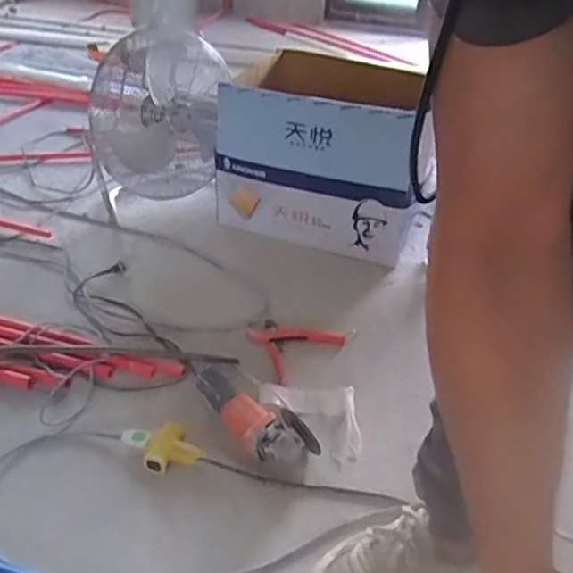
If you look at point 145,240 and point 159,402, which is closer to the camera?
point 159,402

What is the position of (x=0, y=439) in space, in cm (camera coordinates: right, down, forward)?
(-49.2, 26.3, 102.3)

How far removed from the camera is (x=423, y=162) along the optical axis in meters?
1.439

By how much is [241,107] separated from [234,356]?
0.620 m

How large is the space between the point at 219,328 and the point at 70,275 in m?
0.401

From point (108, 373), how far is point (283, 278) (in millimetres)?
494

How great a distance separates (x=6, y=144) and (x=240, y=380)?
4.591 ft

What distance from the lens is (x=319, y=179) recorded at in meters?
1.487

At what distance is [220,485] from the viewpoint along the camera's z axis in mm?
973

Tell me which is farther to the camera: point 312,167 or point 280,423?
point 312,167

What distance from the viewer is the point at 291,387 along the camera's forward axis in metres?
1.162

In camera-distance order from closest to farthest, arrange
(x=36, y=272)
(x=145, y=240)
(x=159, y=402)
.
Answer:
1. (x=159, y=402)
2. (x=36, y=272)
3. (x=145, y=240)

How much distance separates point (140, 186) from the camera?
5.854ft

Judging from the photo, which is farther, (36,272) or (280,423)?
(36,272)

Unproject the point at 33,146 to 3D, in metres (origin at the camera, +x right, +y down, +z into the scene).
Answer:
(-0.867, -0.478, 2.035)

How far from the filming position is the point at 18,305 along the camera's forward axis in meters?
1.295

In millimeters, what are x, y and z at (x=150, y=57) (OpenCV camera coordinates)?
(-355, -598, 1551)

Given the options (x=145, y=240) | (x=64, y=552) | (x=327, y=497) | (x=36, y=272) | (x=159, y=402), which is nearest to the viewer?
(x=64, y=552)

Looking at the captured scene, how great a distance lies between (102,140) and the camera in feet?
5.281

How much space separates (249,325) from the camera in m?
1.313

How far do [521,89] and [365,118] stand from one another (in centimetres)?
114.6

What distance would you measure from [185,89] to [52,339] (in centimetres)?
82.0

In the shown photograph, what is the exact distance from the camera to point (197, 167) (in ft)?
6.197
